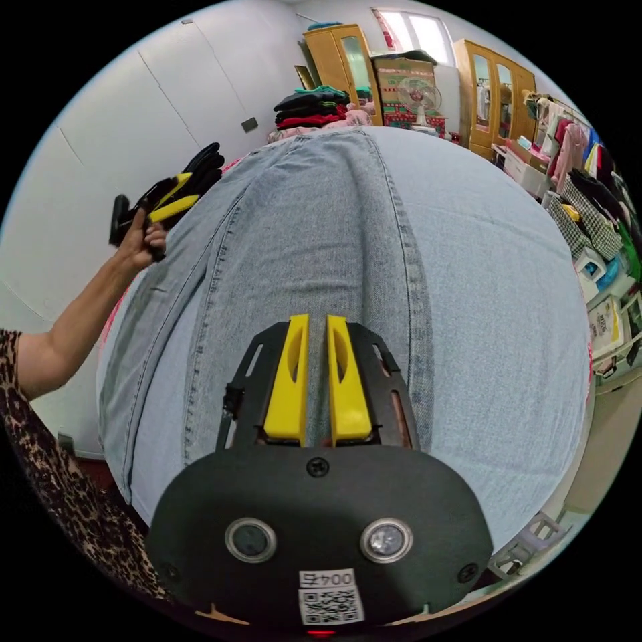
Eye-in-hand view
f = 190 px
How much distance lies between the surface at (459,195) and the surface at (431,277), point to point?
21.5 centimetres.
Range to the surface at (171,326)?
26.9 centimetres.
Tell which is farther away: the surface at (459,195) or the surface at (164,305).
The surface at (164,305).
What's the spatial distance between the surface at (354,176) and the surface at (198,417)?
46.9 centimetres.
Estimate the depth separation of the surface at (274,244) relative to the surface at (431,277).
7.5 centimetres.
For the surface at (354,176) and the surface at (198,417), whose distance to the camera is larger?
The surface at (354,176).
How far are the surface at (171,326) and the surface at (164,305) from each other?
6.6 centimetres.
